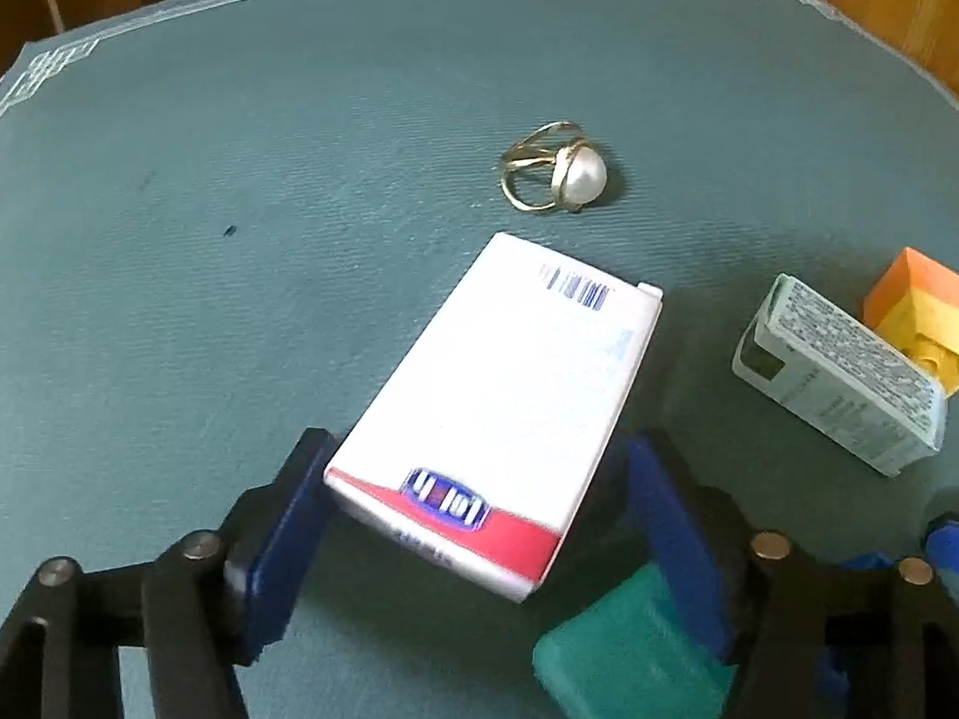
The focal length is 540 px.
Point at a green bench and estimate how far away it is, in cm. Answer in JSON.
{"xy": [181, 206], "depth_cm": 17.7}
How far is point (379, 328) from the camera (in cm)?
14.7
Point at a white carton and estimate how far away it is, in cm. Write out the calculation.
Pixel: (500, 408)
Endpoints: (406, 355), (603, 454)
Size in the image = √((603 - 406)² + (454 - 355)²) = 220 px
True size ≈ 4.6 cm
Distance from the camera = focal length × true size / size in the image = 540 × 4.6 / 220 = 11.3 cm
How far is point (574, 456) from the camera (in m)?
0.10
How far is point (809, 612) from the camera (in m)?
0.06
